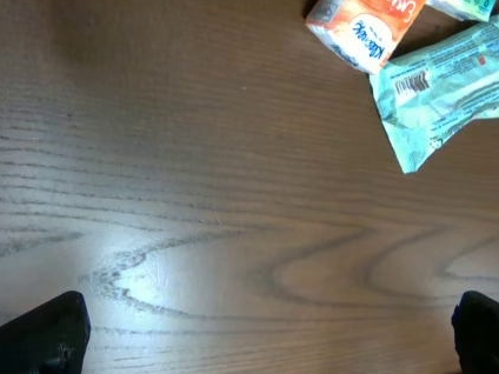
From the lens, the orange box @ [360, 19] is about 219 mm away.
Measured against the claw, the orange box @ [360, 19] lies right.
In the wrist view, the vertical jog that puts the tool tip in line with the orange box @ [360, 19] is 58 mm up.
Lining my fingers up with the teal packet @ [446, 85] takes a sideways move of 123 mm right.
